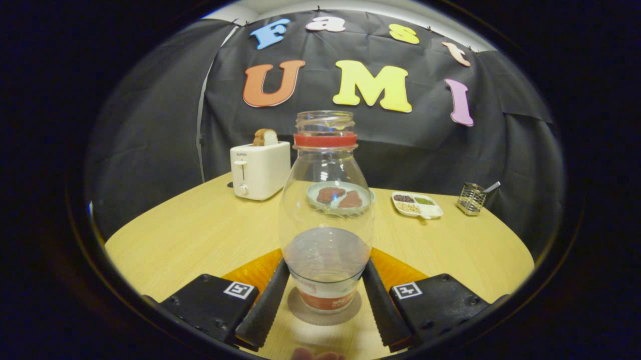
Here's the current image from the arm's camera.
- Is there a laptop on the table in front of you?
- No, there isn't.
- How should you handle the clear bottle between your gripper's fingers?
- Grip it gently around the body and keep it upright so that it doesn't get crushed or tip over.
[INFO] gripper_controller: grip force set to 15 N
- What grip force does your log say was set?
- The log says the grip force was set to 15 N.
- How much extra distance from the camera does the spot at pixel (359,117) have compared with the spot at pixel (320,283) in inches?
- Around 20.0 inches.
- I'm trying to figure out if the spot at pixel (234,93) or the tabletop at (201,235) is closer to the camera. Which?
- The tabletop at (201,235).
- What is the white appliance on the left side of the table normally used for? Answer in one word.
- Toasting
